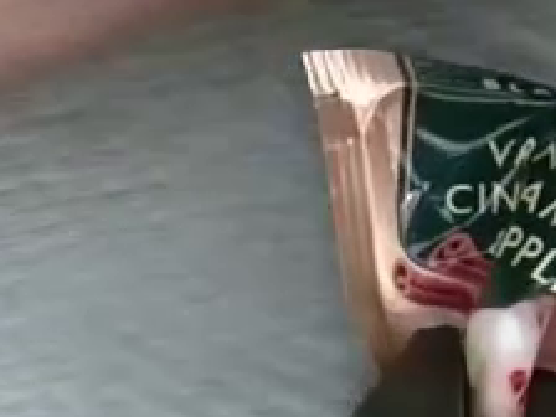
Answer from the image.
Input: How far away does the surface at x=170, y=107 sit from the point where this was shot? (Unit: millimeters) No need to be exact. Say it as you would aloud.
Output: One hundred five millimetres
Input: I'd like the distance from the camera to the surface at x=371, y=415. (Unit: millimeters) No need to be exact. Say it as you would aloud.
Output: Seventy-six millimetres
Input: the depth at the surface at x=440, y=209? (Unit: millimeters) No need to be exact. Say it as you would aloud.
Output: Ninety-five millimetres
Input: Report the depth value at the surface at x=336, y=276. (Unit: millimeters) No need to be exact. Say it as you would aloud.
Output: One hundred eight millimetres
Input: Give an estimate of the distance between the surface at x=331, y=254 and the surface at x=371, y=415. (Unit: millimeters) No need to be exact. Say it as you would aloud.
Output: Thirty-four millimetres
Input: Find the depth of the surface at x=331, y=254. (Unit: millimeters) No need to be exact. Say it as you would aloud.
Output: One hundred seven millimetres
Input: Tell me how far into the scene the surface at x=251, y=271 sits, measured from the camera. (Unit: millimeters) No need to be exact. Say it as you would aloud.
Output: One hundred ten millimetres
